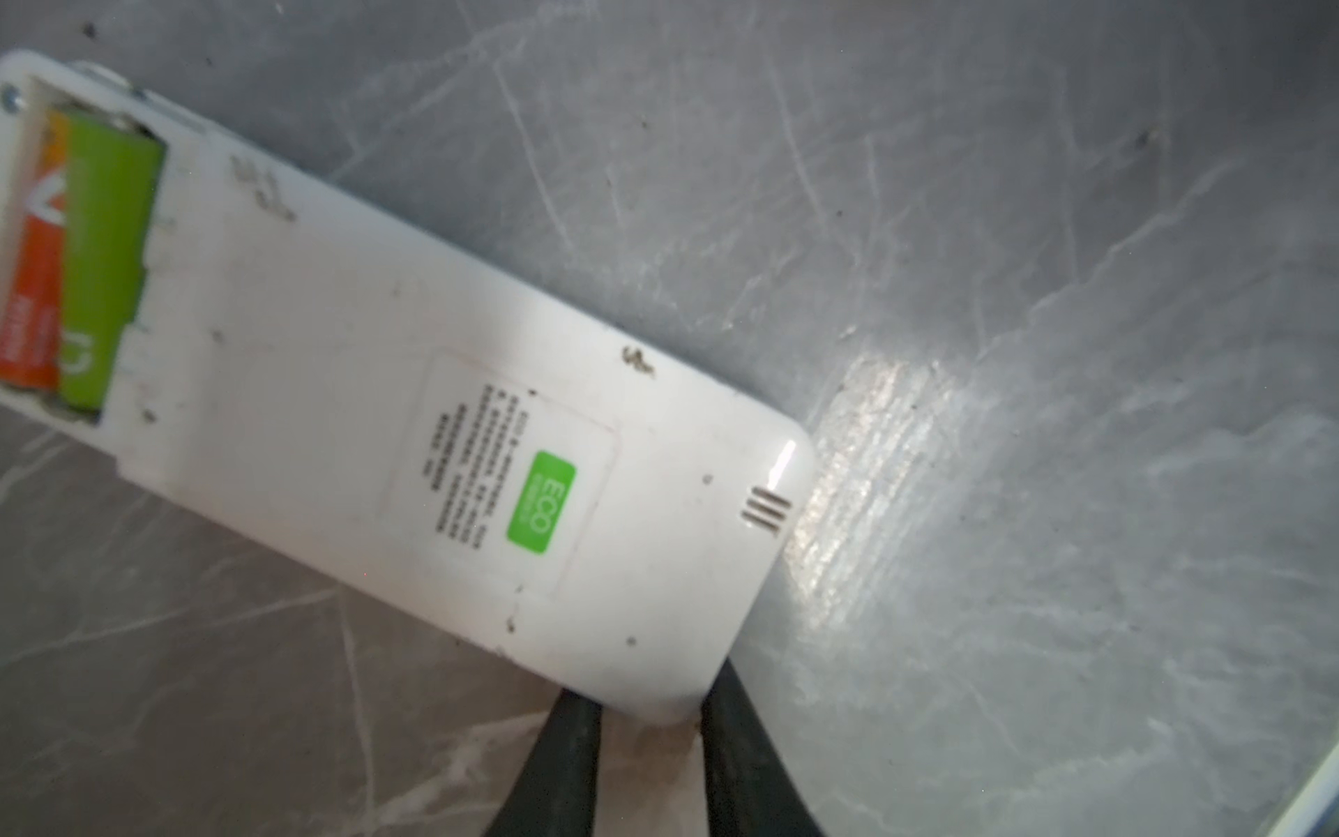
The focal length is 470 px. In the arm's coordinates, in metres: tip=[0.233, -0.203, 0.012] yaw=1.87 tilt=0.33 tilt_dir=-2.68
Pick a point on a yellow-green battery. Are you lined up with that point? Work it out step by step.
Yellow-green battery: pixel (114, 167)
Going straight down, the gripper lands at: (648, 681)
Offset right in the picture ≈ -0.074 m
Offset up in the picture ≈ 0.086 m
Picture right, in the arm's axes = (cos(yaw), sin(yaw)) = (cos(1.87), sin(1.87)) = (-0.295, 0.956)
Picture up, in the arm's axes = (-sin(yaw), cos(yaw)) = (-0.956, -0.295)
Move = offset right * picture right + offset up * picture up = -0.074 * (-0.295, 0.956) + 0.086 * (-0.956, -0.295) = (-0.060, -0.096) m
New position = tip + move = (0.233, -0.203) + (-0.060, -0.096) = (0.173, -0.299) m
Distance to move = sqrt((-0.060)^2 + (-0.096)^2) = 0.113 m
Lined up (within 0.02 m)? 0.113 >= 0.02, so no
